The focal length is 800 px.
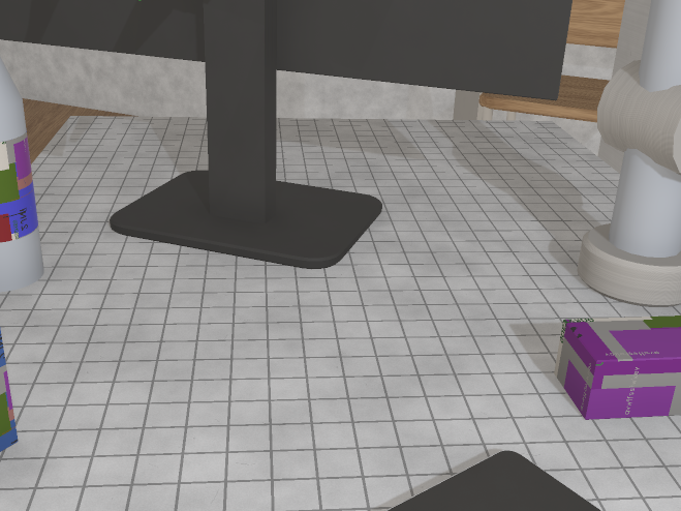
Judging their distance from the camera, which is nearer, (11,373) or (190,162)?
(11,373)

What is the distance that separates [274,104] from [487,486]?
1.306ft

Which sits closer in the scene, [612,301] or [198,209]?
[612,301]

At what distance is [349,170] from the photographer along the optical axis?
898 mm

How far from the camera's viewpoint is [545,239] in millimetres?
736

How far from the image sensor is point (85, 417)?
46.5cm

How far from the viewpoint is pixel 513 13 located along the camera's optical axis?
0.606 metres

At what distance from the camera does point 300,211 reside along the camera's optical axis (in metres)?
0.749

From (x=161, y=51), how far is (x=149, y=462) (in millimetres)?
413

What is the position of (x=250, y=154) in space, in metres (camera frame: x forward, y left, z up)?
(0.696, 0.078, 0.088)

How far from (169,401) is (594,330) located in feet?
0.867

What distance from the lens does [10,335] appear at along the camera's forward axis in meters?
0.546

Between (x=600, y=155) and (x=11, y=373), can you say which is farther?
(x=600, y=155)

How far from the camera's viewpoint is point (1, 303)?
0.586 meters

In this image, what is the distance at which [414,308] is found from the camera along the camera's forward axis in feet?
1.979

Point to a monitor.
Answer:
(245, 90)

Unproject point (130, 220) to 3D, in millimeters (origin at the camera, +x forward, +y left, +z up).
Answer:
(713, 187, 31)

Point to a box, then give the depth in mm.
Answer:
(644, 366), 470 mm

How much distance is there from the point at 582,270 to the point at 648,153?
110 mm
